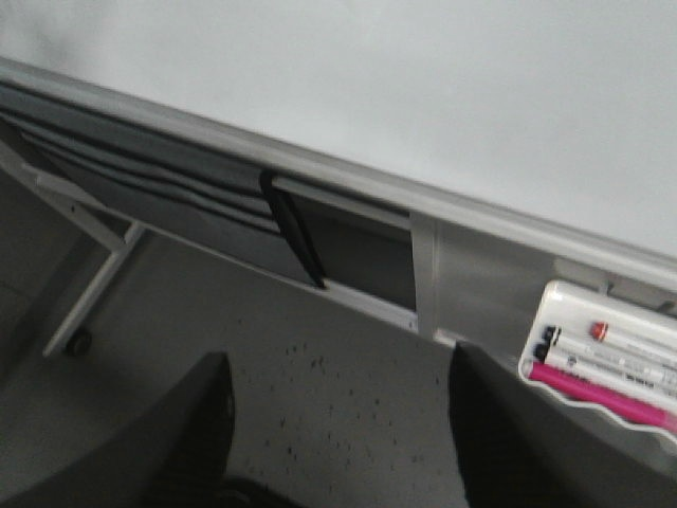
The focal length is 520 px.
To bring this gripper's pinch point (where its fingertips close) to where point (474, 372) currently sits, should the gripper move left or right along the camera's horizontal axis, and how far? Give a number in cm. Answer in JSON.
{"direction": "right", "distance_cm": 2.4}

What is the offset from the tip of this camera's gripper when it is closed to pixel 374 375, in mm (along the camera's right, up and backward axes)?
(66, -243, -961)

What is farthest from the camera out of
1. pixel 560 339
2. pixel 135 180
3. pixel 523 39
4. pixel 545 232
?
pixel 135 180

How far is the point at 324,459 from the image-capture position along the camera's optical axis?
1.023 metres

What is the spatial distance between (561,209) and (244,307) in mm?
1006

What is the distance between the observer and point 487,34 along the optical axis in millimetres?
240

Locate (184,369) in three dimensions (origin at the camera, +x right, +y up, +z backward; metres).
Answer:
(-0.355, -0.285, -1.168)

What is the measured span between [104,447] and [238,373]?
110.7 centimetres

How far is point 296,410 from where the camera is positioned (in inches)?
42.34

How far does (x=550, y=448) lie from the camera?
7.5 cm

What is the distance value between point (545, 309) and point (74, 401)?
1.139 m

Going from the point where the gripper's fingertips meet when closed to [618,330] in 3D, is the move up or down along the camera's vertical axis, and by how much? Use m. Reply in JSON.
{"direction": "down", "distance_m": 0.033}

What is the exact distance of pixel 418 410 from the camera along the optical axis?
1035 mm

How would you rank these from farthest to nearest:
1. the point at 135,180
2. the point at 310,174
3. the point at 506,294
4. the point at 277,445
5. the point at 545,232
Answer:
the point at 277,445, the point at 135,180, the point at 506,294, the point at 310,174, the point at 545,232

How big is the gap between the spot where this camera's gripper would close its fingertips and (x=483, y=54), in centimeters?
18.8

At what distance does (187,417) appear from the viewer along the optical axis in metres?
0.085

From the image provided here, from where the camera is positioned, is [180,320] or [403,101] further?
[180,320]

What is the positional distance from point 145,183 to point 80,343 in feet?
2.654

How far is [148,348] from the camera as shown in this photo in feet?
3.967

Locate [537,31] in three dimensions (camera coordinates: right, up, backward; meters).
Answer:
(0.086, 0.093, -0.230)

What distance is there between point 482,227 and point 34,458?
123.3cm

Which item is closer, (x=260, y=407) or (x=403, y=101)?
(x=403, y=101)

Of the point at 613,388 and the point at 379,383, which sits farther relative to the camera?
the point at 379,383

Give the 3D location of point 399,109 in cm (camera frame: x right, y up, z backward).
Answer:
(3.0, 7.2, -28.0)

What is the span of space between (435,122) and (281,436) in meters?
0.923

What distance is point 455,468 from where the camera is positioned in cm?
98.0

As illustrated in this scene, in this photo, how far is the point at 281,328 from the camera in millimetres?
1160
